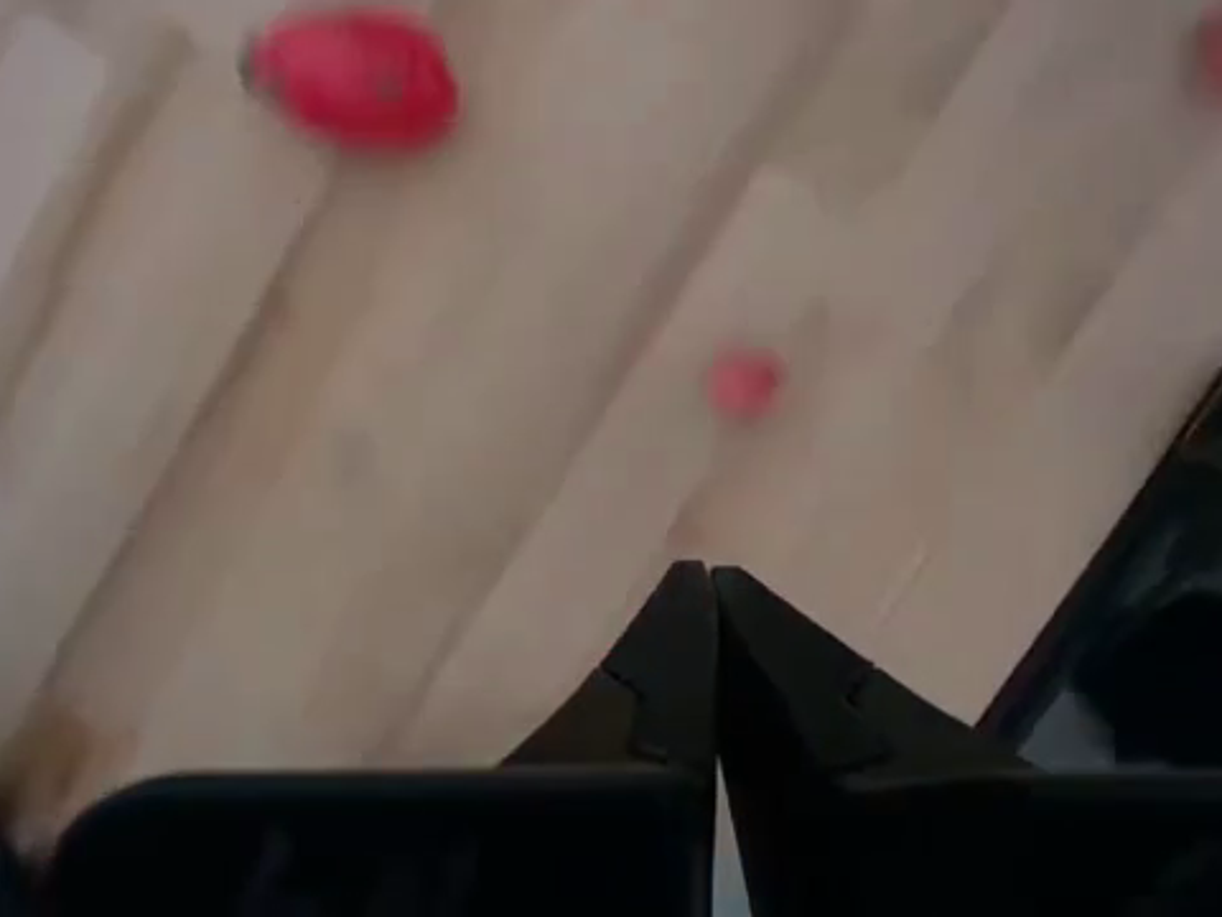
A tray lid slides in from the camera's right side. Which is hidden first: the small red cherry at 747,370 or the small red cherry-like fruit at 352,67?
The small red cherry.
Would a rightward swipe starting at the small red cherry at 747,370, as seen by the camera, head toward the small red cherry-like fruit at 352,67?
No.
